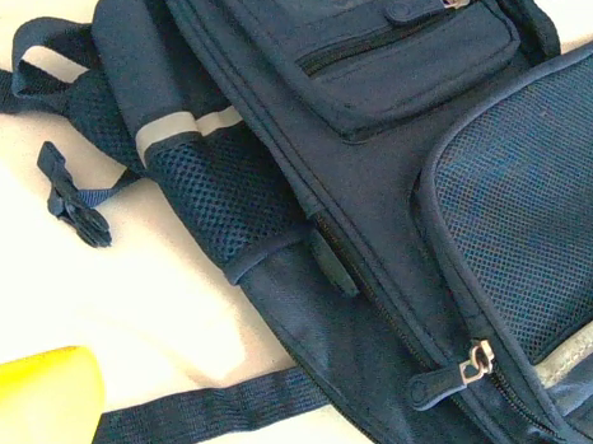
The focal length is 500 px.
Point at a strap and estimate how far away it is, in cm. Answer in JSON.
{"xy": [158, 428], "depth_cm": 23.0}
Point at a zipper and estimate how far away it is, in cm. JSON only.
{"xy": [410, 15], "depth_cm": 24.6}
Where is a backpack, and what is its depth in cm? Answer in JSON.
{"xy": [438, 111], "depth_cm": 23.4}
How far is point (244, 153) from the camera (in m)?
0.24
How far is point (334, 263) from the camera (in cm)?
21.0
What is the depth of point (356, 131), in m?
0.22
